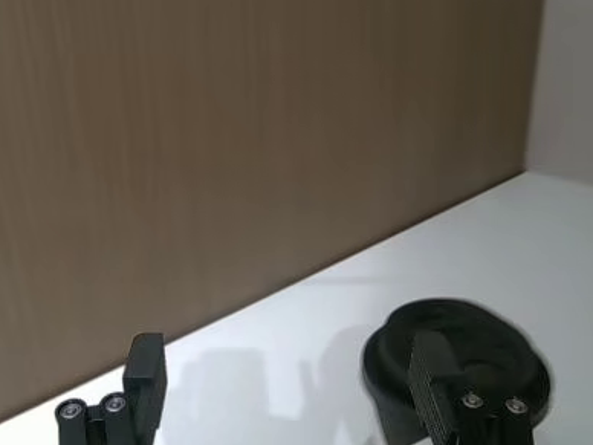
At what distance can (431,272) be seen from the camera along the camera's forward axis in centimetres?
54.9

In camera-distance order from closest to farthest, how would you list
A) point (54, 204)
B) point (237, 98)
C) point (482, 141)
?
point (54, 204) → point (237, 98) → point (482, 141)

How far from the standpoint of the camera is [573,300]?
1.657 ft

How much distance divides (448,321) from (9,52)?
273mm

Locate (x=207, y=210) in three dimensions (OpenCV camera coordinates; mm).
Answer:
(-68, -9, 453)

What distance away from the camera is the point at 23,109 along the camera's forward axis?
0.337 metres

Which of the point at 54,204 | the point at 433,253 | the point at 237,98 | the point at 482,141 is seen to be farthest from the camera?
the point at 482,141

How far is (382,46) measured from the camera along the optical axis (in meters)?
0.531

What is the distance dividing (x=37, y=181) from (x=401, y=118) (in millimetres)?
350

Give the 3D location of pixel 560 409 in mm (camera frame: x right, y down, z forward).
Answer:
(167, 118, 386)

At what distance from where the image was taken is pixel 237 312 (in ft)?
1.636

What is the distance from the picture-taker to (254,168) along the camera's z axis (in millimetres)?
473

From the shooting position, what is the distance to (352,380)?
416 millimetres

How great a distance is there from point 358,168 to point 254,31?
0.180 meters

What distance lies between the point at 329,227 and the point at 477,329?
0.904ft

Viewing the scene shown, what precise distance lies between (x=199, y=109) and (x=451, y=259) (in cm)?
28.7

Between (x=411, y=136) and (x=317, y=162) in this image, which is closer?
(x=317, y=162)

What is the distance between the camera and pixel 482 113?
0.681 m

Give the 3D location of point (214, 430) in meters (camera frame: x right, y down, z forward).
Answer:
(-0.052, 0.131, 0.376)

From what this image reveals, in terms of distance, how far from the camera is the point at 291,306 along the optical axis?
0.503 m

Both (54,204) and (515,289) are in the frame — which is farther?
(515,289)

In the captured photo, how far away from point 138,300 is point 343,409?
165 mm

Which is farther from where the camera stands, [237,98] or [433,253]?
[433,253]
